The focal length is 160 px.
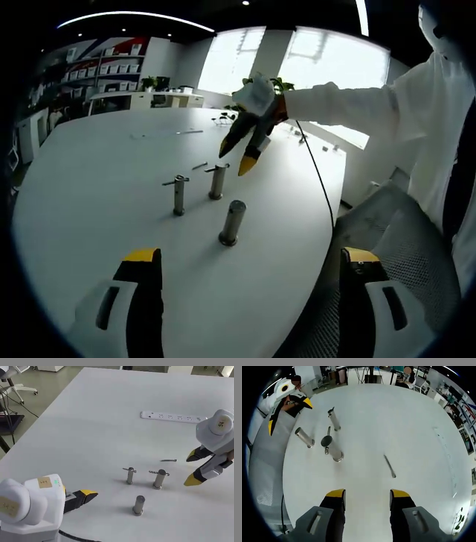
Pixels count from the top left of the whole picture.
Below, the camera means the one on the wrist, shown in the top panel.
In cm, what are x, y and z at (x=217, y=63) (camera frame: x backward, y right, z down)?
(-296.7, -74.4, -284.8)

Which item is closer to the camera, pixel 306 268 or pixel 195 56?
pixel 306 268

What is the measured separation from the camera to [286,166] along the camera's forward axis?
1.706ft

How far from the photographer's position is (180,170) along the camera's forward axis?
1.046 feet

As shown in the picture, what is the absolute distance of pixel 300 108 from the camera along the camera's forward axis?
0.907 ft

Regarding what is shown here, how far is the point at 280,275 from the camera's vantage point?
17.8cm

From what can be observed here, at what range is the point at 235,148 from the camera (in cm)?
53.5

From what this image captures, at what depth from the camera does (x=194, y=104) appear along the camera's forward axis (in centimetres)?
277.0

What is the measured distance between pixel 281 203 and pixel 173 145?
340 mm

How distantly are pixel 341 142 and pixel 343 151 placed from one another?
55.1 cm

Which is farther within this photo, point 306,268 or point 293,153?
point 293,153

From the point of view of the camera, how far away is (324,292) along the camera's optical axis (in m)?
0.17

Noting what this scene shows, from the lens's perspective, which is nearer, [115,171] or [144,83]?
[115,171]

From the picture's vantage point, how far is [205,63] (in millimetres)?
3162

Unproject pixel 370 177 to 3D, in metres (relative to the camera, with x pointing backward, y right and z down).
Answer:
(-1.793, 1.787, -0.062)

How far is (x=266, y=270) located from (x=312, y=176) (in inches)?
16.53

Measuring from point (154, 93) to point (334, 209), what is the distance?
3.25 meters
